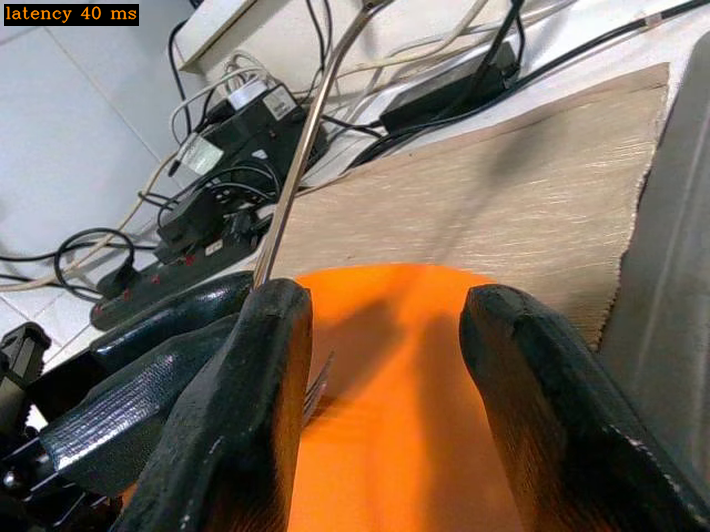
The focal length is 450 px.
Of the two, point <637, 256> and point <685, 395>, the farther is point <637, 256>.
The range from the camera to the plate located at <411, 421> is 16 cm.
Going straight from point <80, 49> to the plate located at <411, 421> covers 73 cm.
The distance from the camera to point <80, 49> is 64 cm.
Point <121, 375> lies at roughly 10 cm from the camera.
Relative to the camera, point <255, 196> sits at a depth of 53 cm.
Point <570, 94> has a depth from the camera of 30 cm.
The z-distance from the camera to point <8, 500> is 10 cm.
